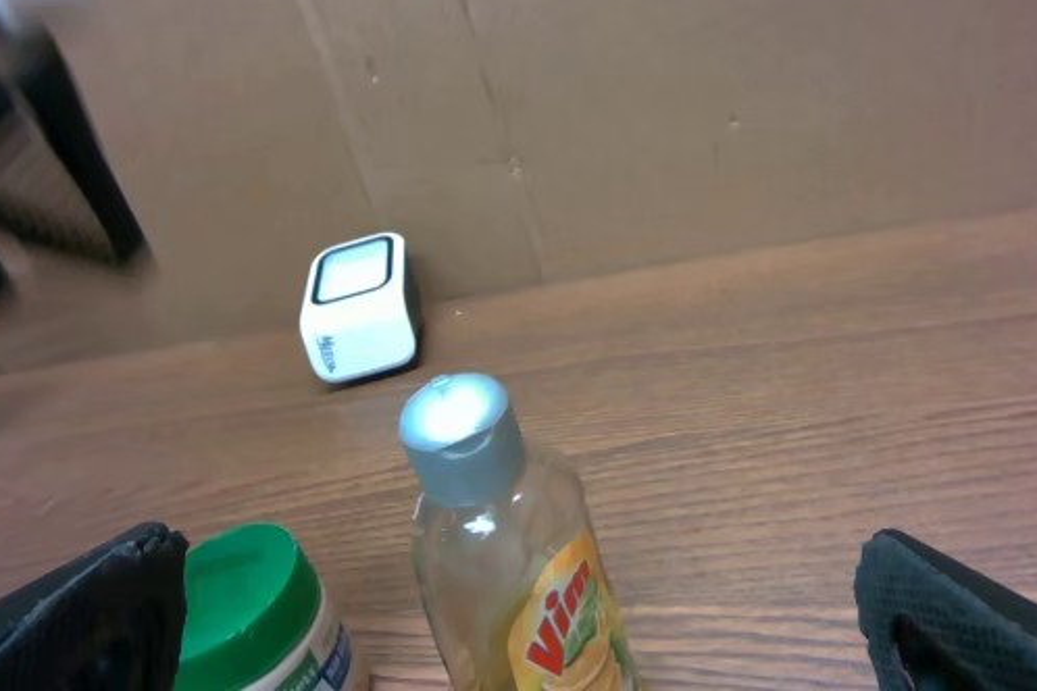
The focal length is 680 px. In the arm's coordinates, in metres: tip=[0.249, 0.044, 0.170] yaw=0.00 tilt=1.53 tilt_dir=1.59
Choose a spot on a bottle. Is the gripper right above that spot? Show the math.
Bottle: pixel (521, 606)
Spot straight below the gripper: below the image
Gap right in the image ≈ -0.025 m
Gap up in the image ≈ 0.062 m
Image right, in the arm's axes = (cos(yaw), sin(yaw)) = (cos(0.00), sin(0.00)) = (1.000, 0.000)
Image up, in the arm's axes = (-sin(yaw), cos(yaw)) = (0.000, 1.000)
Move = gap right · image right + gap up · image up = -0.025 · (1.000, 0.000) + 0.062 · (0.000, 1.000) = (-0.025, 0.062) m
New position = tip + move = (0.249, 0.044) + (-0.025, 0.062) = (0.224, 0.106) m
Distance to move = √((-0.025)² + 0.062²) = 0.067 m
Lined up (within 0.02 m)? 0.067 ≥ 0.02, so no
